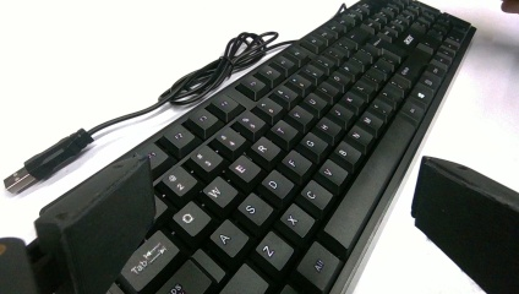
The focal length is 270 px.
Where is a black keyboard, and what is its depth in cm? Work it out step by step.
Location: (279, 162)
Edges: (192, 109), (387, 206)
Size in pixels = sqrt((387 - 192)^2 + (206 - 109)^2) = 218 px
Physical size: about 13.0 cm
Distance = focal length * physical size / size in pixels = 270 * 13.0 / 218 = 16.1 cm
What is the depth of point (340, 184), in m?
0.148
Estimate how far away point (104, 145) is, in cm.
16.8
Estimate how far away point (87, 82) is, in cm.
19.9
